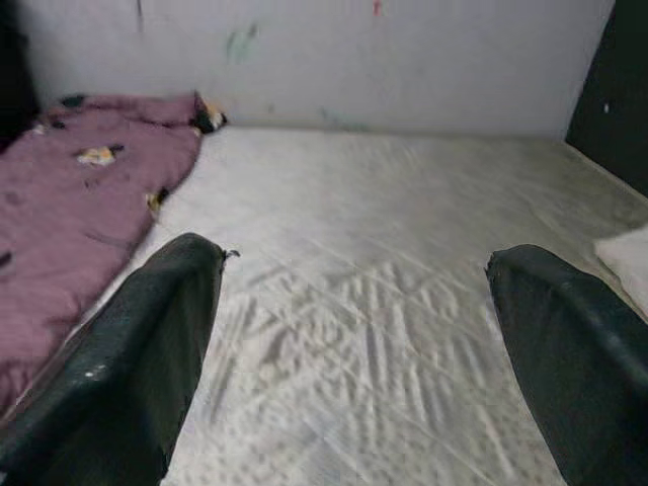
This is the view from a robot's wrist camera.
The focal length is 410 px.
[INFO] closer to camera (the spot at pixel (x=257, y=356) vs the spot at pixel (x=536, y=375)): the spot at pixel (x=536, y=375)
[INFO] closer to camera (the spot at pixel (x=201, y=444) vs the spot at pixel (x=449, y=193)): the spot at pixel (x=201, y=444)
[INFO] closer to camera (the spot at pixel (x=588, y=304) vs the spot at pixel (x=343, y=470)): the spot at pixel (x=588, y=304)
[INFO] the spot at pixel (x=257, y=356) distance from the spot at pixel (x=588, y=304): 57.2 centimetres
[INFO] the spot at pixel (x=363, y=370) observed depth: 58.8 centimetres
